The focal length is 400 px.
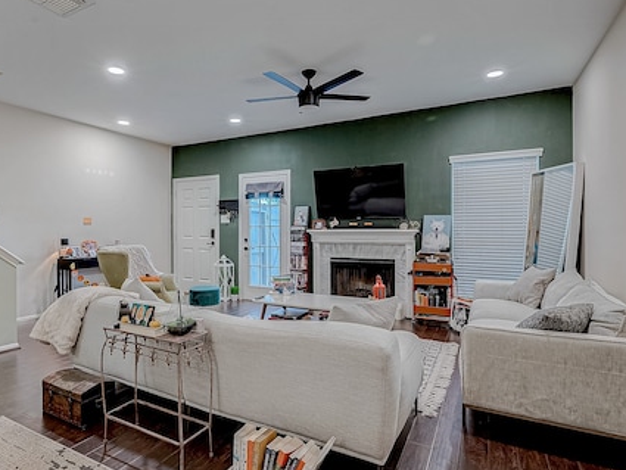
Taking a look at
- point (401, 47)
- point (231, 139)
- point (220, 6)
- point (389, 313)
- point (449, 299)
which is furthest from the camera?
point (231, 139)

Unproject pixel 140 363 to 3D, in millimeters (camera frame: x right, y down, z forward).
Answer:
(-1122, 827, 2442)

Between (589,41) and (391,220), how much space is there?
2.80 metres

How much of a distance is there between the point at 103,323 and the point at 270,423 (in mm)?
1369

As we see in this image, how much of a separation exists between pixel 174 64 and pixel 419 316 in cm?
408

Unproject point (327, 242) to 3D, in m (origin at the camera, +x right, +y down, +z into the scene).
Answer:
(0.18, 0.11, 5.96)

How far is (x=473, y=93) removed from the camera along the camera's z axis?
4.96m

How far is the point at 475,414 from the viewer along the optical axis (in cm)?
270

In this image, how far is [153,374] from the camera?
2407 millimetres

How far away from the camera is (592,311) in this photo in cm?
257

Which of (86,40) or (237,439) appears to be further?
(86,40)

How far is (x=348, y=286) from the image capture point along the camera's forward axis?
596 centimetres

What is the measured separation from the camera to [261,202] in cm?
665

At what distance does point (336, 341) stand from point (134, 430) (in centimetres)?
146

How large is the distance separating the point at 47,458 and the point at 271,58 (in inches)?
136

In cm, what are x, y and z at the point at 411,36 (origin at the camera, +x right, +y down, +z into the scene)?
(78, -163, 337)

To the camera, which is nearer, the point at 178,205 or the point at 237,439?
the point at 237,439

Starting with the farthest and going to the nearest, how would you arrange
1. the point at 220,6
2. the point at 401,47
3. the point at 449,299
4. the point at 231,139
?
1. the point at 231,139
2. the point at 449,299
3. the point at 401,47
4. the point at 220,6

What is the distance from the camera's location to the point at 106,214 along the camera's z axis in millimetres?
5973

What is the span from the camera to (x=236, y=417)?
2.12m

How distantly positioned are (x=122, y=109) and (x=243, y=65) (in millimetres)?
2173

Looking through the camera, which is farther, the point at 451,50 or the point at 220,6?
the point at 451,50

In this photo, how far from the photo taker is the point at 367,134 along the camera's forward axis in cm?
588
